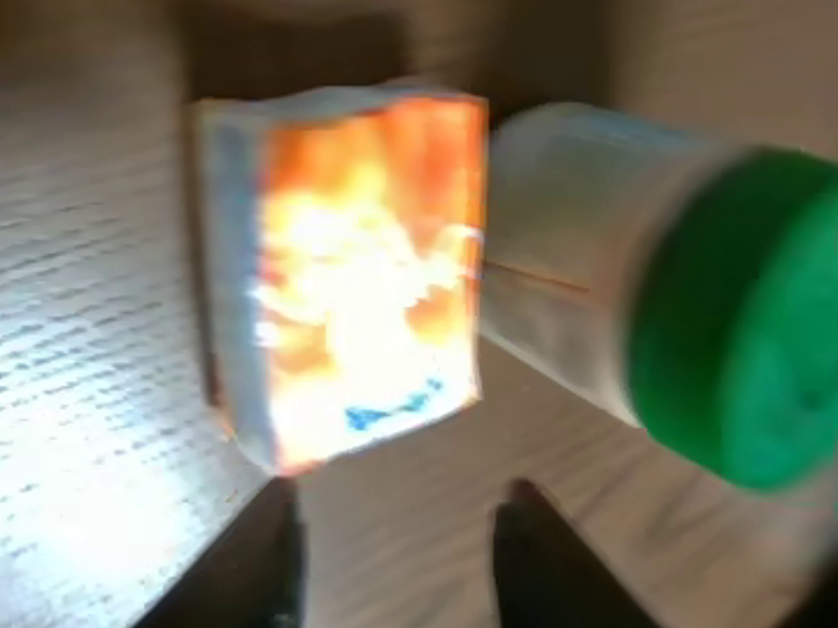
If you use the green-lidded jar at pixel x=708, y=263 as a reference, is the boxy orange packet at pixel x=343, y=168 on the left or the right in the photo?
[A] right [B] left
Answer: [B] left
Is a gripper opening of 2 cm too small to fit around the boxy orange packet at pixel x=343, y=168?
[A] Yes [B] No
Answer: [A] Yes
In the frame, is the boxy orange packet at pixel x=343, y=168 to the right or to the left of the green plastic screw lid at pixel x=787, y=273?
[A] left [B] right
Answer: [A] left
